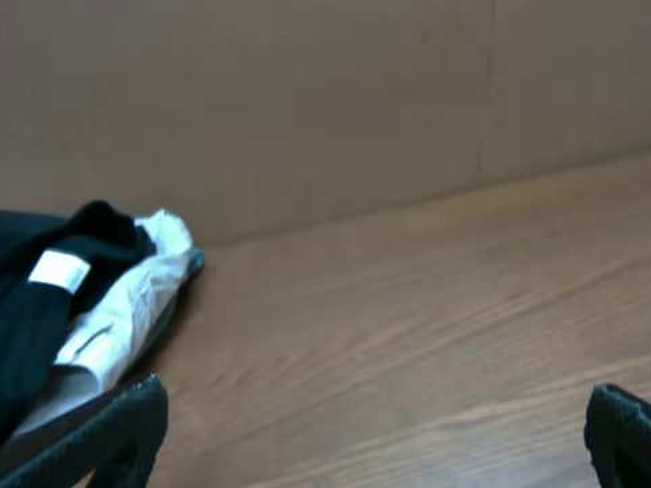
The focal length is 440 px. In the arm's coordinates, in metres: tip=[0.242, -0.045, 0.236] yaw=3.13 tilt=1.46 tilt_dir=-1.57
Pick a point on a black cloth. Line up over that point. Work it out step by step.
Black cloth: pixel (8, 313)
Spot straight below the gripper: below the image
Gap right in the image ~ -0.271 m
Gap up in the image ~ 0.171 m
Image right, in the arm's axes = (cos(yaw), sin(yaw)) = (cos(3.13), sin(3.13)) = (-1.000, 0.012)
Image up, in the arm's axes = (-sin(yaw), cos(yaw)) = (-0.012, -1.000)
Move = gap right * image right + gap up * image up = -0.271 * (-1.000, 0.012) + 0.171 * (-0.012, -1.000) = (0.269, -0.174) m
Target = tip + move = (0.242, -0.045) + (0.269, -0.174) = (0.511, -0.219) m
Length of the move = sqrt(0.269**2 + (-0.174)**2) = 0.320 m
Already lined up (within 0.02 m)? 0.320 >= 0.02, so no
